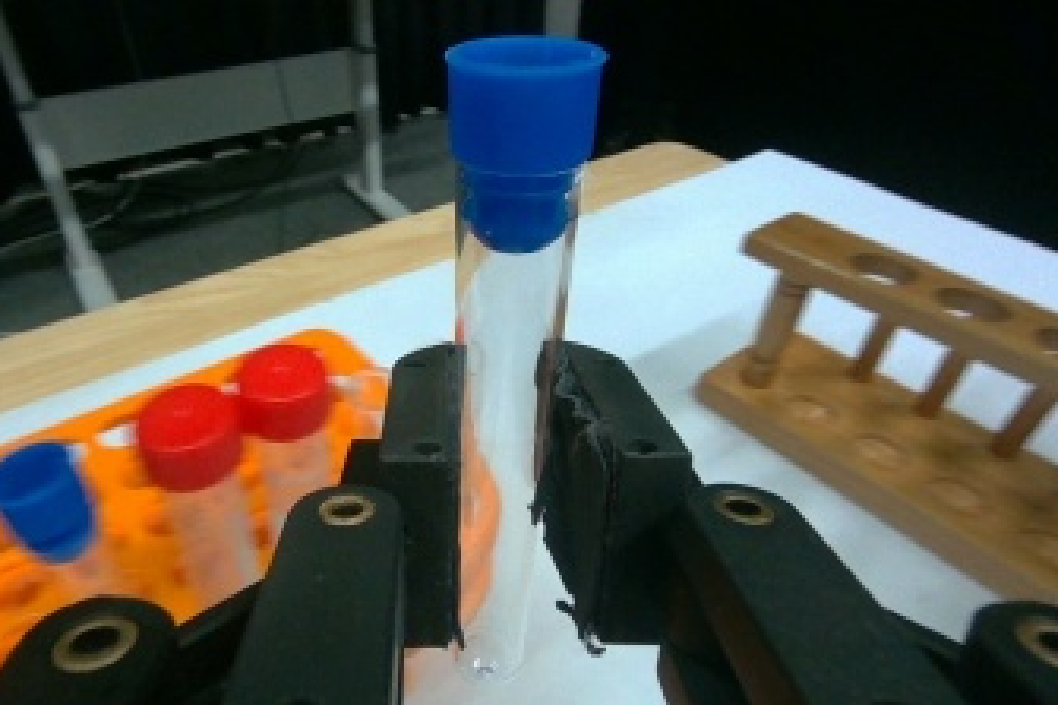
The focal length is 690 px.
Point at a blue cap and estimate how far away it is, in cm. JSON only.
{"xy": [36, 494], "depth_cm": 11.9}
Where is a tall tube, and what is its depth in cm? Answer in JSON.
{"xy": [525, 80], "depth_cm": 5.8}
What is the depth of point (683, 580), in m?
0.07
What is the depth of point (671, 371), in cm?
33.4
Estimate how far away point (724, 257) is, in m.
0.42
